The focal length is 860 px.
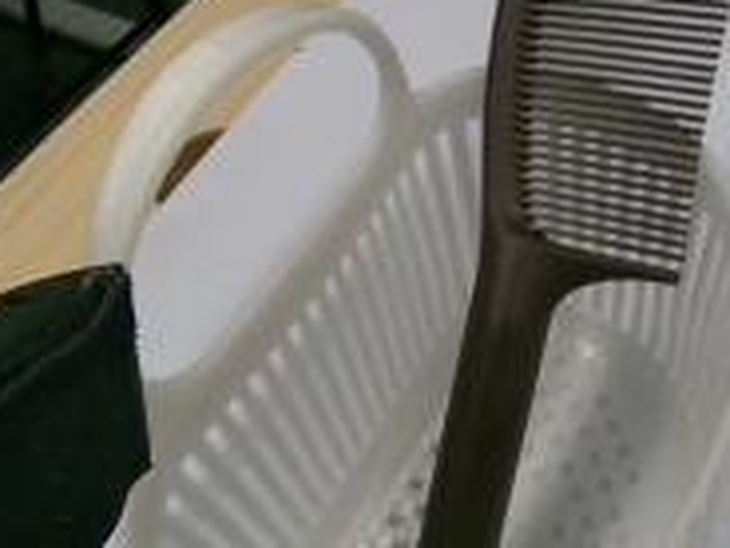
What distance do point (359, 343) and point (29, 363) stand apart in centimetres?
13.7

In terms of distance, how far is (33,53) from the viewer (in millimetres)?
1511

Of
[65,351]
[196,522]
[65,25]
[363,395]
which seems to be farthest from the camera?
[65,25]

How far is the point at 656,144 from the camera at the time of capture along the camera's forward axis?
17.4 cm

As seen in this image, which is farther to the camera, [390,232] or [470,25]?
[470,25]

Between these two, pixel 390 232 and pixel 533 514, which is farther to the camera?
pixel 533 514

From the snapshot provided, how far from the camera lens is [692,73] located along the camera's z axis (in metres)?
0.170

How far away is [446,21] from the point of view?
0.368 meters

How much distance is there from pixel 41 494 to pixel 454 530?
0.120 meters

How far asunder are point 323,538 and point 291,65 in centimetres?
21.1

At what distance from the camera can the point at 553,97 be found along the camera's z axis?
0.180 m

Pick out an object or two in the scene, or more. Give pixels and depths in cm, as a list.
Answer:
- dark brown comb (533, 252): 18.0 cm

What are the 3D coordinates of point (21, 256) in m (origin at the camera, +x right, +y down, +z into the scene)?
(-0.133, -0.007, 0.366)

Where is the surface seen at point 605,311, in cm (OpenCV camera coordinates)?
(7.0, 1.1, 24.4)

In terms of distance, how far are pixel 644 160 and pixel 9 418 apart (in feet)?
0.452

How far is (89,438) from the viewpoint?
0.086 metres

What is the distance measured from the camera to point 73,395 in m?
0.083

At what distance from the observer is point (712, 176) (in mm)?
174
